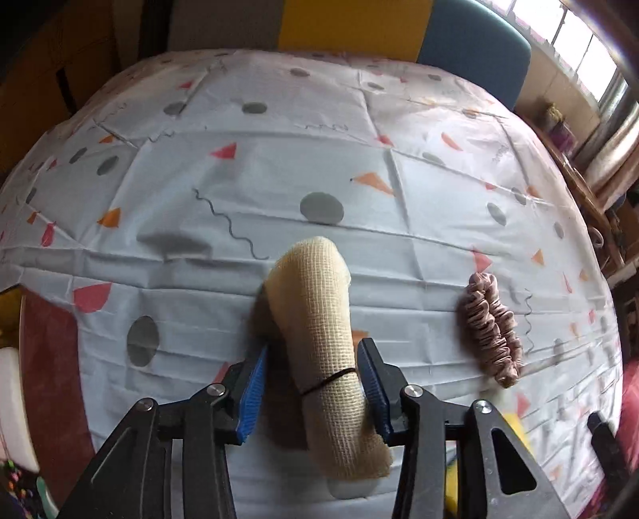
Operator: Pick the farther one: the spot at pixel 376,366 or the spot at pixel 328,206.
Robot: spot at pixel 328,206
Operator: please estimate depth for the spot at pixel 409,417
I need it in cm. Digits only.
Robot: 6.7
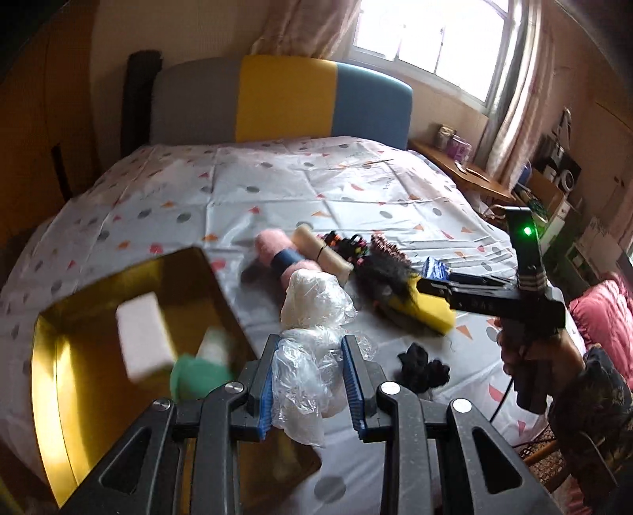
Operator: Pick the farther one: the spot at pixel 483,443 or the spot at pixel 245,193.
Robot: spot at pixel 245,193
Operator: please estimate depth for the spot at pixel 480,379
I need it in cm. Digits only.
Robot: 25.7
